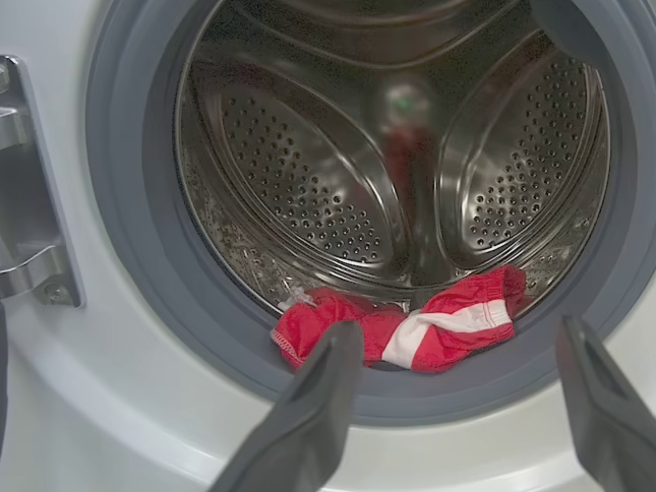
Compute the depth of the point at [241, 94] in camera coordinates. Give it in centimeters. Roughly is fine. Its depth is about 66 cm.
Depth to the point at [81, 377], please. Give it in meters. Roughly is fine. Around 0.37 m.
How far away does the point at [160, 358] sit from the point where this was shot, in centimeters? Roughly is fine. Roughly 36 cm from the viewpoint.
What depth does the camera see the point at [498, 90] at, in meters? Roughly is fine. Somewhere near 0.58 m.
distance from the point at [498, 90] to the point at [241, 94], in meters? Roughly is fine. I get 0.31 m.
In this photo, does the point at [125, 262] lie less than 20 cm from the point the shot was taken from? No.
